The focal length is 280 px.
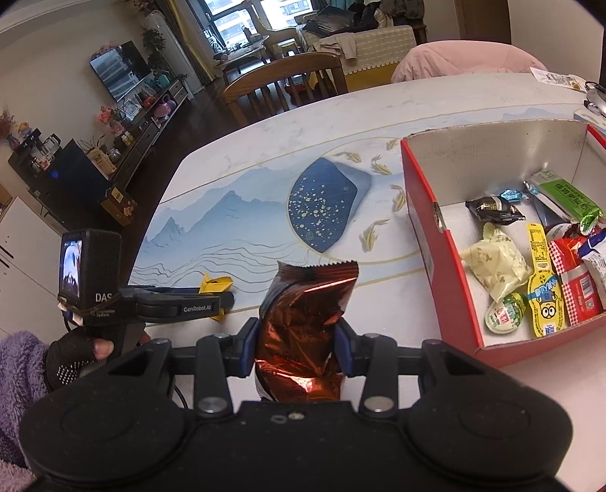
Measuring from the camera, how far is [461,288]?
6.10 inches

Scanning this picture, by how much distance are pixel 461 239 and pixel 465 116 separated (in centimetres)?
28.6

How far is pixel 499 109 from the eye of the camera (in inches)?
14.95

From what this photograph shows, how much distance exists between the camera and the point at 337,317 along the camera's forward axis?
122 mm

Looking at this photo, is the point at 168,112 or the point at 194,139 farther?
the point at 168,112

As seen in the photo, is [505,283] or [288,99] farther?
[288,99]

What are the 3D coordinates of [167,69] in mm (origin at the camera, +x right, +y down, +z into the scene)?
(-1999, -2895, 3267)

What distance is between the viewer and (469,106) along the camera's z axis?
0.41 metres

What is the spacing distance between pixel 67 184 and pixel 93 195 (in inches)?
10.91

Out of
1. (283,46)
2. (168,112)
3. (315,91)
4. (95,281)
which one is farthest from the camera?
(283,46)

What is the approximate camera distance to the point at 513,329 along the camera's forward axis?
19.7 cm

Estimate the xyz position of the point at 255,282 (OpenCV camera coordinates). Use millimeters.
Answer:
(-52, 31, 347)

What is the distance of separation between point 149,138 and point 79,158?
1.12 m

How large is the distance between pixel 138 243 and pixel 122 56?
2938 mm

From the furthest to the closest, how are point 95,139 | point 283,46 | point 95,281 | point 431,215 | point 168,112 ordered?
point 283,46 > point 168,112 > point 95,139 > point 431,215 > point 95,281

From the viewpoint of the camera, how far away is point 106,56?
2.23 meters

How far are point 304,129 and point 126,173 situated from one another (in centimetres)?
243.0

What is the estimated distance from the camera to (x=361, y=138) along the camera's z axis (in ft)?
1.46

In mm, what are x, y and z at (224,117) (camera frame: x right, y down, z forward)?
(-799, -1527, 2718)

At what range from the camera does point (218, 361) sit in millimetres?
78

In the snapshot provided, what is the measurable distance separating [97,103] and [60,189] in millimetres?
1497

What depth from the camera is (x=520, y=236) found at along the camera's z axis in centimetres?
25.0

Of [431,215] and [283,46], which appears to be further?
[283,46]
